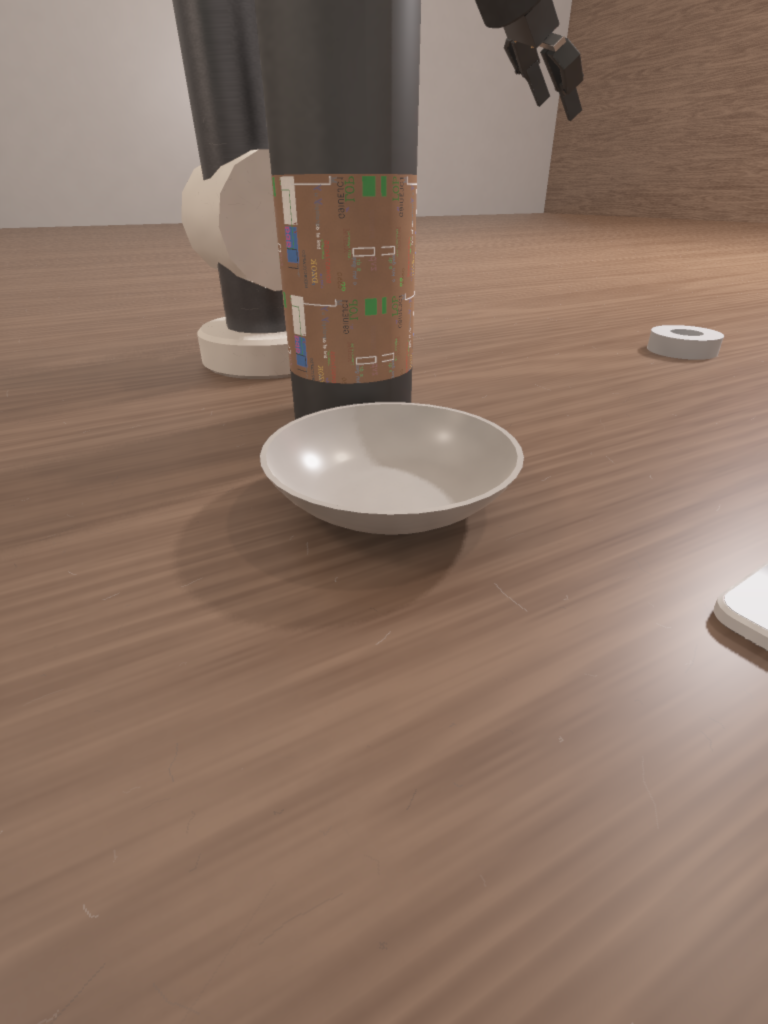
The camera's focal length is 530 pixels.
1. What's the camera-distance offset of point (520,298) beyond point (248,939), in meters? Just the number.
0.712
2. Find the depth of point (580,77). [meters] Just the number.
0.523
3. Say whether the bowl at (391,465) is located less than 0.5 m from the camera that shot this. Return a boolean.
true
4. What is the depth value of point (222,55), in meters? Just the number.
0.384
5. I'd like the distance from the camera to point (356,287). [meters] Just the number.
0.315
6. Can you tell if point (127,164) is more than 5 m away from the camera? Return a boolean.
false
7. depth from camera for point (372,385)
[meters] Just the number.
0.349
